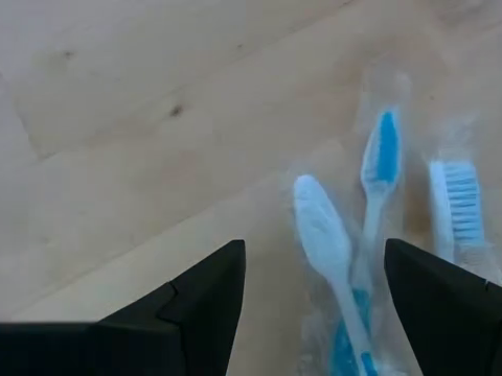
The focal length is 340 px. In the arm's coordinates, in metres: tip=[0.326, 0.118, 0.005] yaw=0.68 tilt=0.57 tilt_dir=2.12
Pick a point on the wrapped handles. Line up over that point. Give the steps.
Wrapped handles: at (340, 280)
Going straight down, the gripper lands at: (310, 251)
Gap right in the image ≈ 0.010 m
Gap up in the image ≈ -0.010 m
Image right, in the arm's axes = (cos(yaw), sin(yaw)) = (cos(0.68), sin(0.68)) = (0.778, 0.629)
Image up, in the arm's axes = (-sin(yaw), cos(yaw)) = (-0.629, 0.778)
Move = gap right × image right + gap up × image up = 0.010 × (0.778, 0.629) + (-0.010) × (-0.629, 0.778) = (0.014, -0.001) m
Target = tip + move = (0.326, 0.118) + (0.014, -0.001) = (0.340, 0.117) m
Length of the move = √(0.014² + (-0.001)²) = 0.014 m
Lined up before moving (within 0.02 m)? 0.014 < 0.02, so yes
